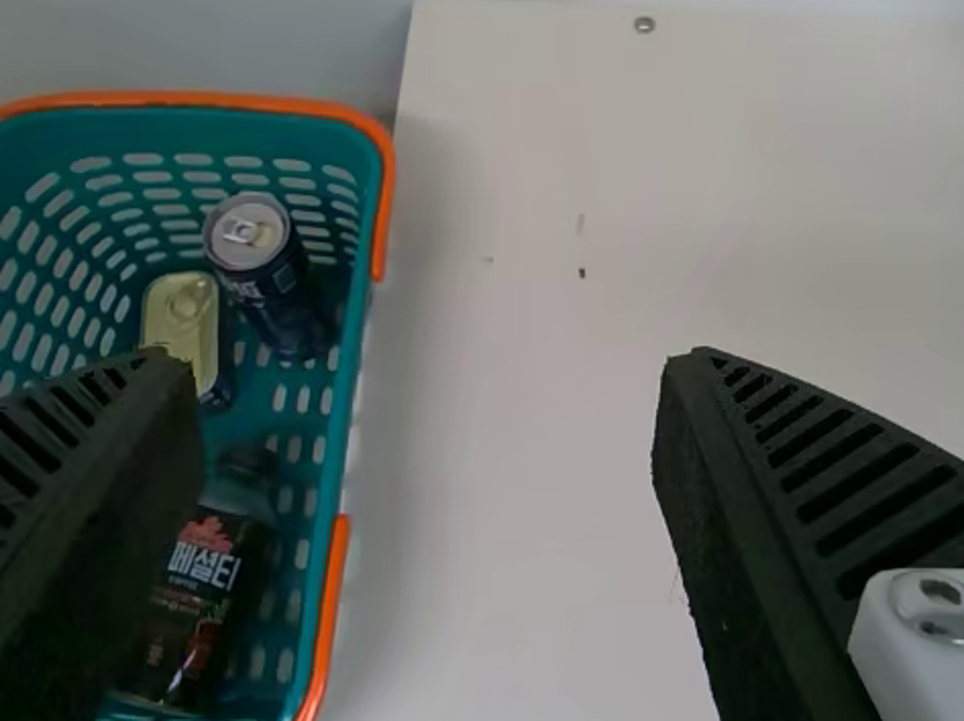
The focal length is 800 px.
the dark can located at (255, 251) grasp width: 5.1 cm
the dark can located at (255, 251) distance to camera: 48.3 cm
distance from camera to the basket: 51.8 cm
